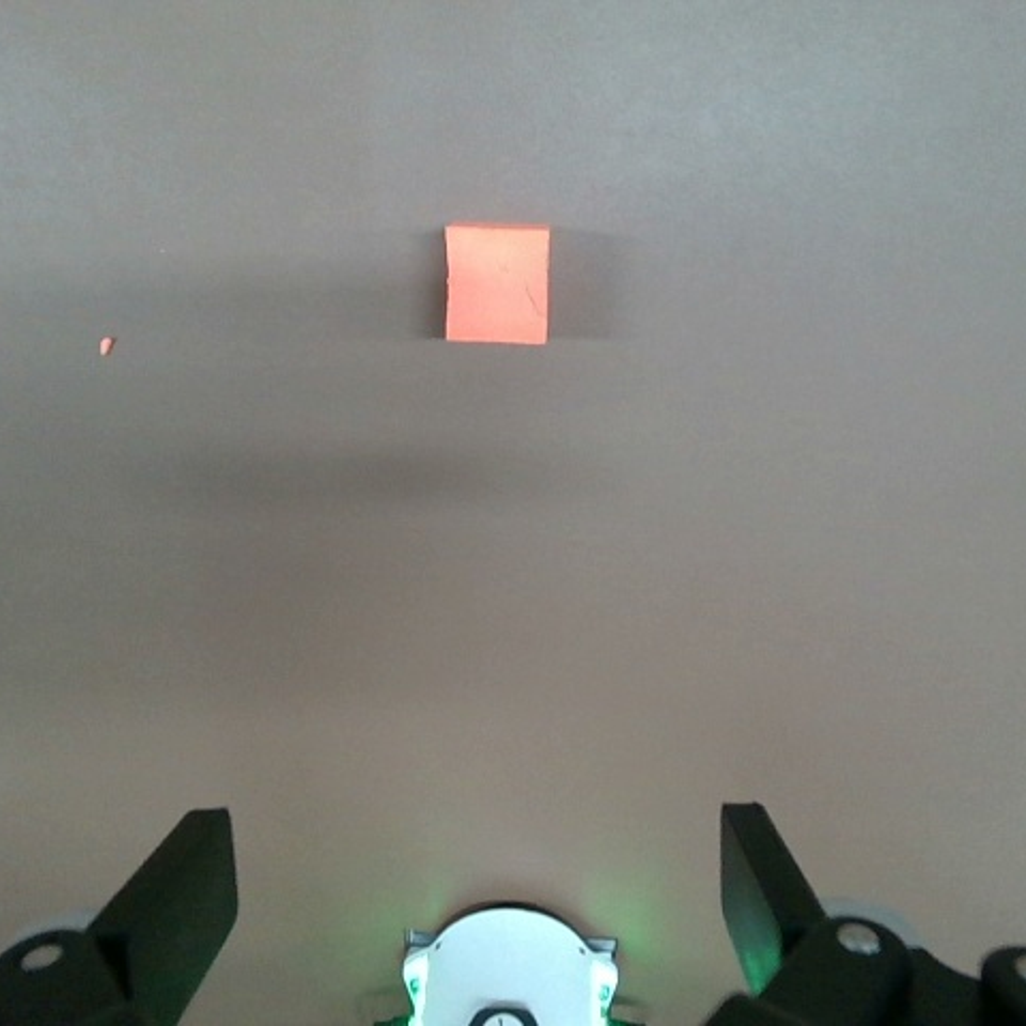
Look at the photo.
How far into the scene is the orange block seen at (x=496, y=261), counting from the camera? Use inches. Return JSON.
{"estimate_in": 19.2}
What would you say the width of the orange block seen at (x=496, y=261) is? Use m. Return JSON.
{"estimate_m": 0.058}
